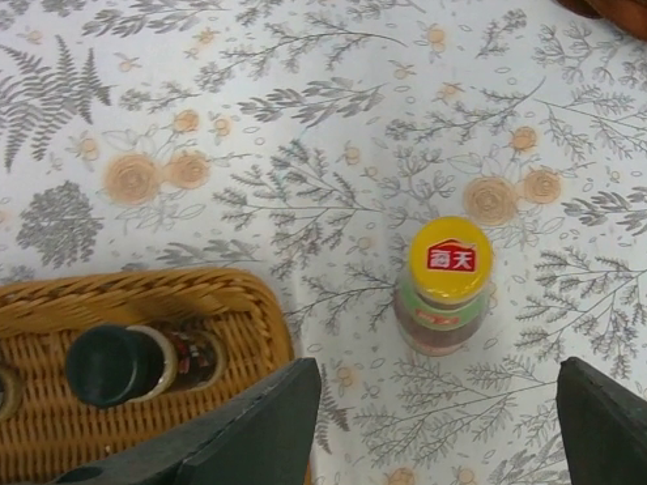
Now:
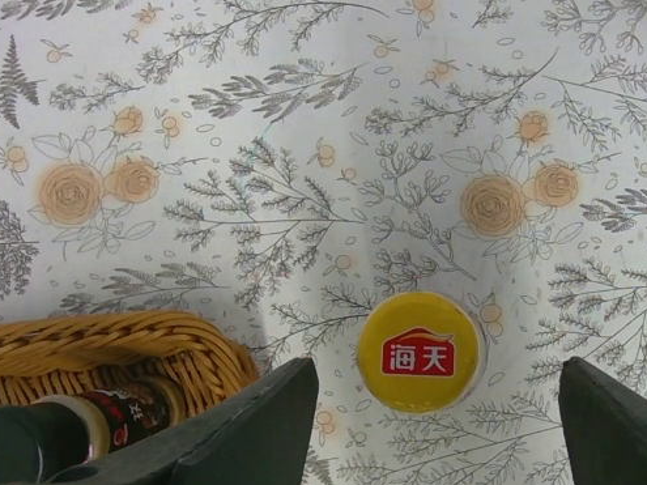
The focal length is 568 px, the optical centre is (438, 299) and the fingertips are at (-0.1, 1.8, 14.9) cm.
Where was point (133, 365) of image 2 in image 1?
[183, 322]
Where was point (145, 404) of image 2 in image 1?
[200, 347]
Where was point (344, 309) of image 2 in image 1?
[363, 282]
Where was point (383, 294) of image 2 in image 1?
[397, 271]
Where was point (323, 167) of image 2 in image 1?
[349, 165]
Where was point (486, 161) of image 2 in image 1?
[485, 165]
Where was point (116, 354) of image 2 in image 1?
[172, 310]
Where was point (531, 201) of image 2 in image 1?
[521, 199]
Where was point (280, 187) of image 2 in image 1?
[312, 180]
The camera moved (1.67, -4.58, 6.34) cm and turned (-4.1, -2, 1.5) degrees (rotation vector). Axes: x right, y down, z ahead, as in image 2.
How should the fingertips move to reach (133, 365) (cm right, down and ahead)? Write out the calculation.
Match in image 1: (183, 322)
Lens distortion: small
Without the rotation = (183, 322) rotated by (4.1, 2, -1.5) degrees = (207, 288)
Parallax in y = 288 - 365 = -77 px
Pixels from centre = 288 - 299 = -11 px
Depth = (focal length * move down - pixels from centre * move ahead) / parallax = (568 * (-4.58) - (-11) * 6.34) / (-77) = (-2601.44 - (-69.74)) / (-77) = -2531.7 / (-77) = 32.9 cm
Right of the camera ≈ -17.8 cm
Down from the camera ≈ 3.9 cm
From the fingertips = (right, down, depth) - fingertips = (-17.8, 3.9, 32.9) - (-0.1, 1.8, 14.9) = (-17.7, 2.1, 18.0) cm
If I closed now, would that point be between the fingertips? no
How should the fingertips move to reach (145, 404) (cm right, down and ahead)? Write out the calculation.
Match in image 1: (200, 347)
Lens distortion: small
Without the rotation = (200, 347) rotated by (4.1, 2, -1.5) degrees = (225, 312)
Parallax in y = 312 - 404 = -92 px
Pixels from centre = 312 - 299 = 13 px
Depth = (focal length * move down - pixels from centre * move ahead) / parallax = (568 * (-4.58) - 13 * 6.34) / (-92) = (-2601.44 - 82.42) / (-92) = -2683.86 / (-92) = 29.2 cm
Right of the camera ≈ -15.2 cm
Down from the camera ≈ 5.5 cm
From the fingertips = (right, down, depth) - fingertips = (-15.2, 5.5, 29.2) - (-0.1, 1.8, 14.9) = (-15.1, 3.7, 14.3) cm
If I closed now, would that point be between the fingertips? no
